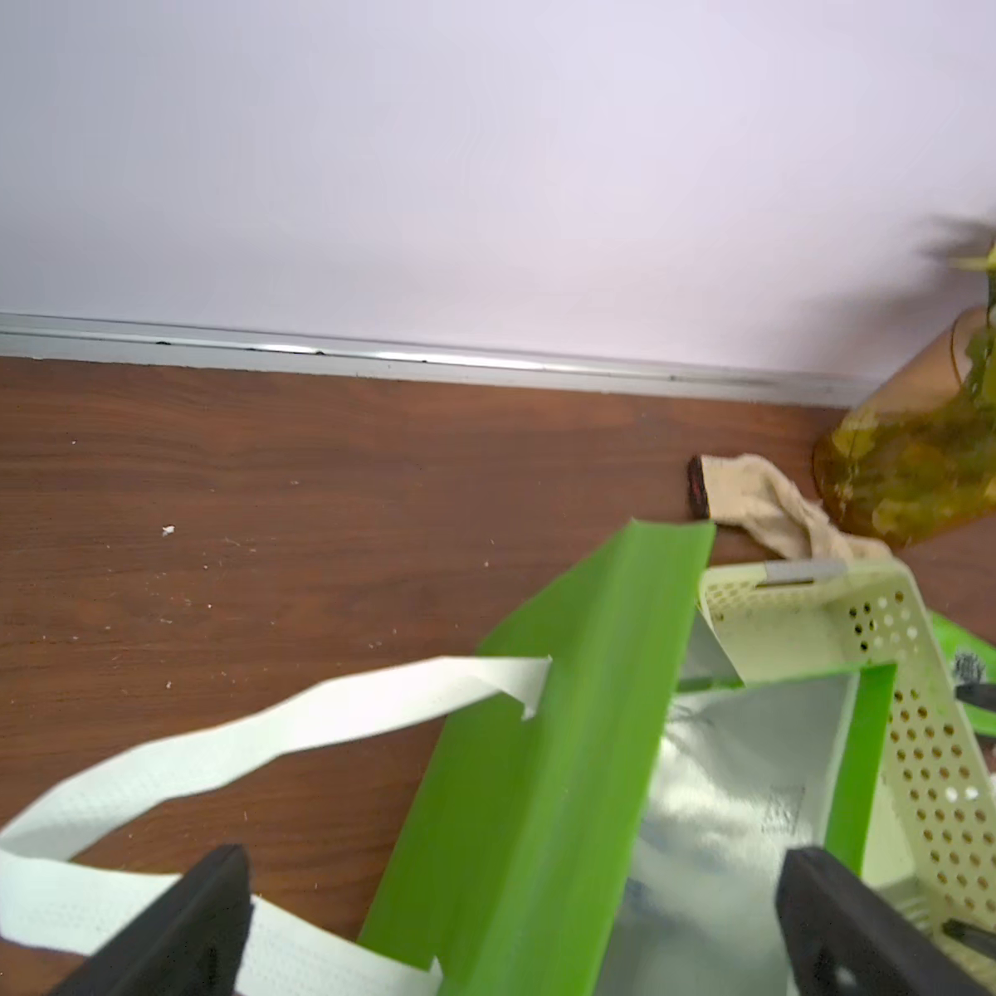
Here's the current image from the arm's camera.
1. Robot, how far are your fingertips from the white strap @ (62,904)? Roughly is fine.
~0.14 metres
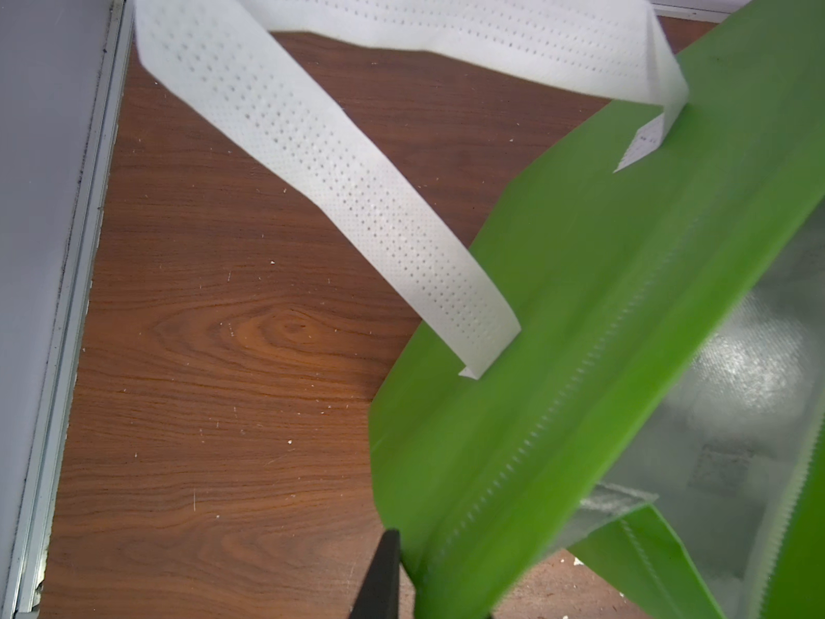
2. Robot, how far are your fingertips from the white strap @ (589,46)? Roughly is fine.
~0.14 metres
